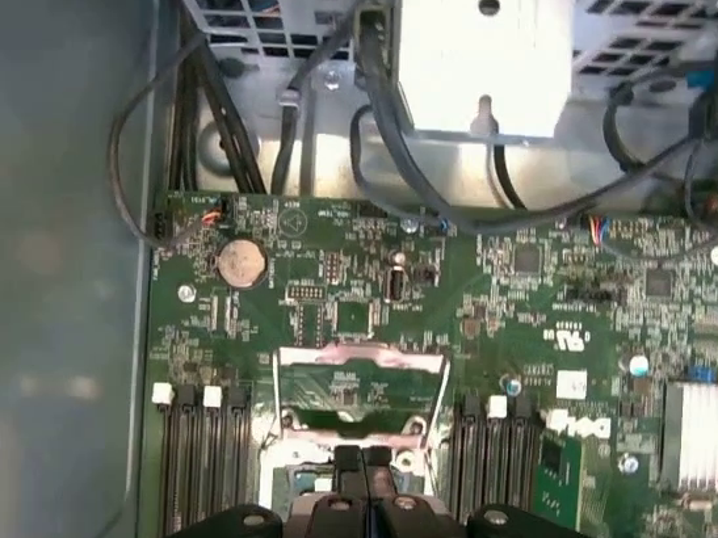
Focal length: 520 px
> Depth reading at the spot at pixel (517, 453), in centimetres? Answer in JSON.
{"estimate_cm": 22.6}
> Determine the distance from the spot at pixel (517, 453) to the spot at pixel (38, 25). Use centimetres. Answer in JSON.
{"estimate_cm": 22.9}
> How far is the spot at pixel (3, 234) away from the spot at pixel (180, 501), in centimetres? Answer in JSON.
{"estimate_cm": 14.6}
